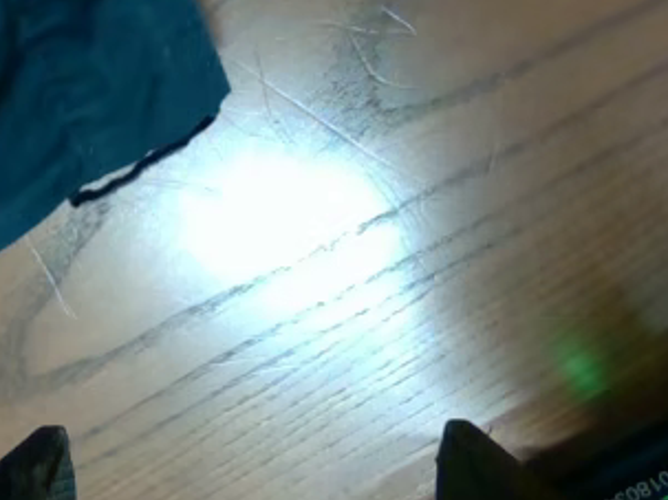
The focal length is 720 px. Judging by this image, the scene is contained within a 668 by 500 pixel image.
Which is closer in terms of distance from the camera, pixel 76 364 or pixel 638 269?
pixel 76 364

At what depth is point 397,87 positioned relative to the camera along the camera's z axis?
0.198 m

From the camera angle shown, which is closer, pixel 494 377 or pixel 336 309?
pixel 336 309

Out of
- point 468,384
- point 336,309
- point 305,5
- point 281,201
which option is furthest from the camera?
point 468,384

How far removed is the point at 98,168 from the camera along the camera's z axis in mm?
174

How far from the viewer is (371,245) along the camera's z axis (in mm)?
223

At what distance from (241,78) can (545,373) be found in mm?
153

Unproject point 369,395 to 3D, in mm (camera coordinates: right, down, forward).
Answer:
(11, 50, 254)

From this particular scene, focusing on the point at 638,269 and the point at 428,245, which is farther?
the point at 638,269

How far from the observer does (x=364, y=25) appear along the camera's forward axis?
7.39 inches

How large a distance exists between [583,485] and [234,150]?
0.191m

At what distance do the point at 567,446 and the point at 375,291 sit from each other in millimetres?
110

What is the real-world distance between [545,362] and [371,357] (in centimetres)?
6.3

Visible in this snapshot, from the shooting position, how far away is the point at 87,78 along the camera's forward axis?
0.163 meters

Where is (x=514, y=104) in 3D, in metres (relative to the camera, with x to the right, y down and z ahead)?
(0.051, -0.041, 0.208)

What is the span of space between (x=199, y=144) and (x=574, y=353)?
152 mm

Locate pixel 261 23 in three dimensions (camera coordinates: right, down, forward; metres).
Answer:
(-0.019, -0.059, 0.182)

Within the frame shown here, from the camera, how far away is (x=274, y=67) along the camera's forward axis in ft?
0.618

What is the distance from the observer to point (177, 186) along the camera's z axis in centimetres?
20.0

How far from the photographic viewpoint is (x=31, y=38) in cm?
16.0

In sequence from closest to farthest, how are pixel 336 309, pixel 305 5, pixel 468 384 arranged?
pixel 305 5, pixel 336 309, pixel 468 384

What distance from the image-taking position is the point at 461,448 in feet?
0.300
